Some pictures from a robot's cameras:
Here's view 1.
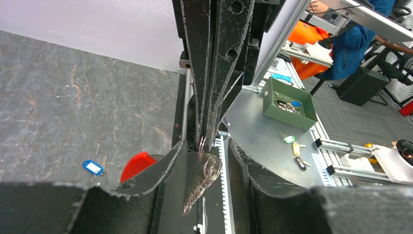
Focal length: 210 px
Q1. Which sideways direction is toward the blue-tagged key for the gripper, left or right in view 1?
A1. Left

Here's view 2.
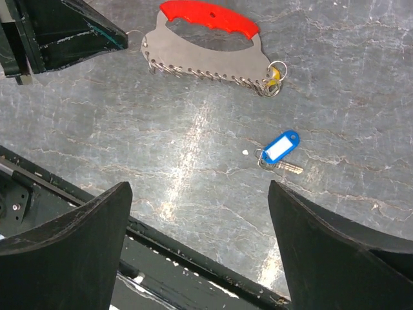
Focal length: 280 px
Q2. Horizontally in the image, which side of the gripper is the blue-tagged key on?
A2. Right

